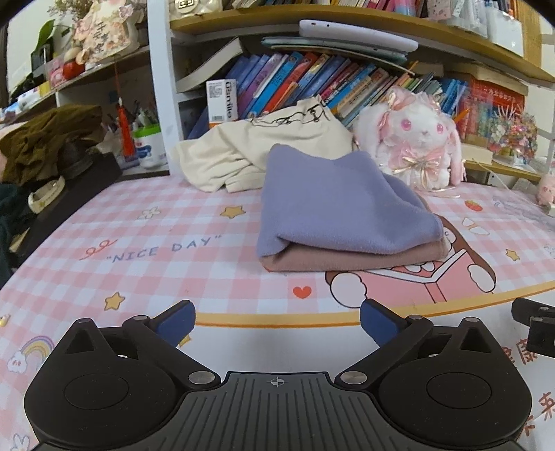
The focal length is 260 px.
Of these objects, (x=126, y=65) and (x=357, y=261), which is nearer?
(x=357, y=261)

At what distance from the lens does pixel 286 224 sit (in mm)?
226

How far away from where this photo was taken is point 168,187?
1.497ft

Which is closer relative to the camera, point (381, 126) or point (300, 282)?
point (300, 282)

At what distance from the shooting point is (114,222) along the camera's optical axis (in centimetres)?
35.9

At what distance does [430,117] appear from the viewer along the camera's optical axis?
0.34 metres

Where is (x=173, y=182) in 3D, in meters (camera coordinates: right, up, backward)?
(-0.208, 0.112, -0.476)

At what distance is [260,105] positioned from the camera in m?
0.49

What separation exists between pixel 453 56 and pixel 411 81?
0.18 meters

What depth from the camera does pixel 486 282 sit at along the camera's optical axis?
8.42 inches

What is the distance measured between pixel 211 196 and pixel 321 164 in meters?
0.18

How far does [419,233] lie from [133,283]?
0.29 m

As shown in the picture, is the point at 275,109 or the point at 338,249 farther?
the point at 275,109

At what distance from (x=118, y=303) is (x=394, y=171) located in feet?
1.42

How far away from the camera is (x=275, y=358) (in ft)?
0.57

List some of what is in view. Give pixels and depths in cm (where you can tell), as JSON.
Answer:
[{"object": "mat", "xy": [156, 243], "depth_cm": 30.4}, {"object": "folded purple cloth", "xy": [340, 205], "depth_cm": 26.5}, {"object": "cream garment", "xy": [263, 145]}]

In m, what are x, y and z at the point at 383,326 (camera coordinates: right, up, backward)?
(0.047, -0.040, -0.107)

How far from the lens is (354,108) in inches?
19.18
